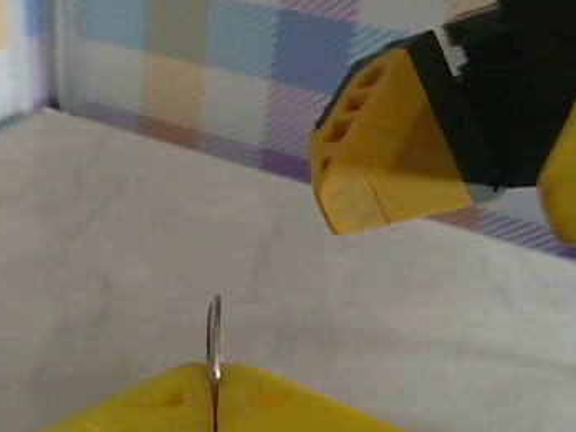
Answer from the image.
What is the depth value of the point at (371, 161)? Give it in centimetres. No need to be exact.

20 cm

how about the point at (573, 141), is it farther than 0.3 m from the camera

nope

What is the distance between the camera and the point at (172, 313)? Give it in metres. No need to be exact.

0.51 m

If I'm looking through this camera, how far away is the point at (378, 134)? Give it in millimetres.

200 mm

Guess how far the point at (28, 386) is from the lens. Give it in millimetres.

432 mm

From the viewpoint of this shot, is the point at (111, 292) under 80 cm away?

yep

